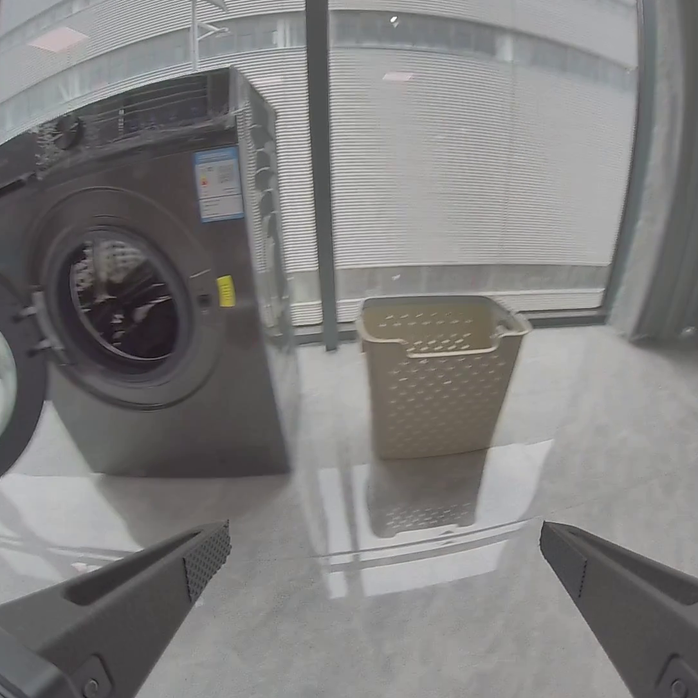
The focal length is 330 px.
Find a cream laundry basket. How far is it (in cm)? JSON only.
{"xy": [442, 356], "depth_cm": 67.2}
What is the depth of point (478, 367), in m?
0.698
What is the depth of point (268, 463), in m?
0.747
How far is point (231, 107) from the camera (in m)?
0.388
